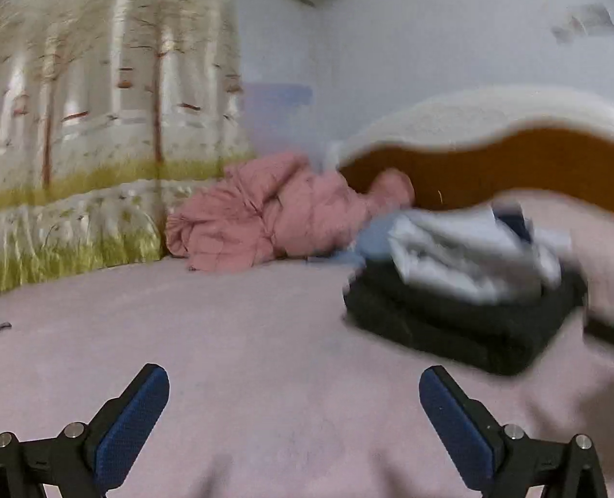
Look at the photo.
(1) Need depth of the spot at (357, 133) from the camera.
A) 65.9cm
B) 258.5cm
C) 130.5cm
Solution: C)
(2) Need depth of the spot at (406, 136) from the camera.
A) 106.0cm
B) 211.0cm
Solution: A)
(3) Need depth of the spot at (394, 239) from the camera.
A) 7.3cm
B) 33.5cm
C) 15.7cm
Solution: B)
